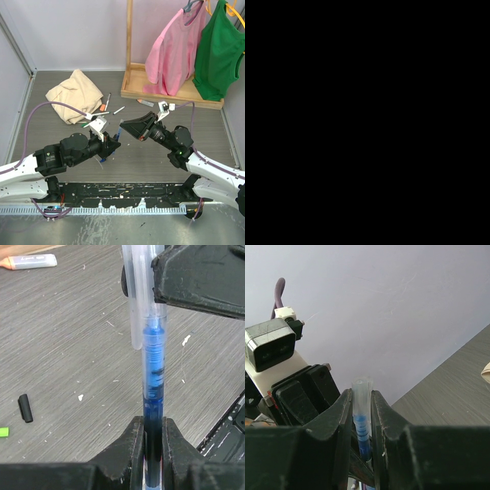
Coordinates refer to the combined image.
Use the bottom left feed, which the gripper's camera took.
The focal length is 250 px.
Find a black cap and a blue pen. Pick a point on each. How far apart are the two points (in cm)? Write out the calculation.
Black cap: at (25, 408), depth ≈ 35.6 cm
Blue pen: at (153, 387), depth ≈ 11.0 cm
Offset across the image ≈ 18.7 cm
Depth offset = 35.6 - 11.0 = 24.6 cm
Distance = sqrt(offset across the image^2 + depth offset^2) = sqrt(18.7^2 + 24.6^2) = 30.9 cm
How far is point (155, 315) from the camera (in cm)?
9.2
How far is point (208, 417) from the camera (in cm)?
45.0
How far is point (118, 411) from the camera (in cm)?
40.5
